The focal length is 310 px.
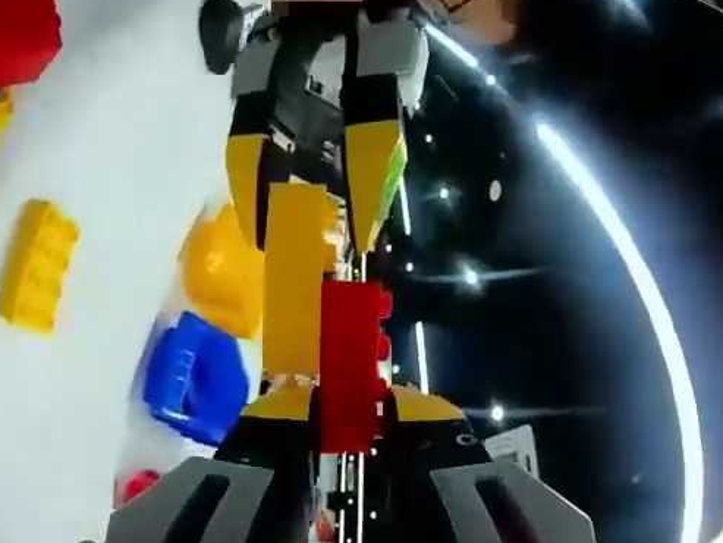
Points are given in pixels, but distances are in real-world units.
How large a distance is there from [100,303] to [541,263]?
9.382 ft

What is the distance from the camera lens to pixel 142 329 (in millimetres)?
231

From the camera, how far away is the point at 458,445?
2.75 inches

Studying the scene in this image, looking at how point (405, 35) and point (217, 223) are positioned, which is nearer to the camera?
point (405, 35)

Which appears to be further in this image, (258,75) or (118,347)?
(118,347)

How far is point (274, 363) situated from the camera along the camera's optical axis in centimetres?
9.9

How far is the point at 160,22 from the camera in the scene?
0.469ft

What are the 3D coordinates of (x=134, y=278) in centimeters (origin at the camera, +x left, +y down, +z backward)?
(19.2, 1.1, -21.2)

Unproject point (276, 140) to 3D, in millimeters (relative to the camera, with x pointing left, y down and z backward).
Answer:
(34, -53, -114)

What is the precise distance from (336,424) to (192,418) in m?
0.214

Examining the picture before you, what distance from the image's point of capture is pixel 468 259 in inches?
138.79

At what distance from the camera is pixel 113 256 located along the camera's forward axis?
17.7 centimetres

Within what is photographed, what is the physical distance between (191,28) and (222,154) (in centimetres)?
20.2

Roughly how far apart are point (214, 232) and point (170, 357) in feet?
0.524

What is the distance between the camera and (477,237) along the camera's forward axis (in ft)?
11.154

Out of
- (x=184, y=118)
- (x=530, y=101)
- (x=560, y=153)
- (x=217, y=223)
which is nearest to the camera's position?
(x=184, y=118)

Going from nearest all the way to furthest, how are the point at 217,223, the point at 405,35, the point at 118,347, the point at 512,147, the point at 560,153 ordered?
the point at 405,35 < the point at 118,347 < the point at 217,223 < the point at 560,153 < the point at 512,147

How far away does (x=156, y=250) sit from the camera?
0.808ft

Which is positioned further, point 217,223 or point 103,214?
point 217,223

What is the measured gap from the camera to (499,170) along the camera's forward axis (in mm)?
3020

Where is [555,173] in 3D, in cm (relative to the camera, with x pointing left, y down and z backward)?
(-171.0, -80.8, -223.4)

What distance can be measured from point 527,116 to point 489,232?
1324mm

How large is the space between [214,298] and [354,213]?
0.975 ft
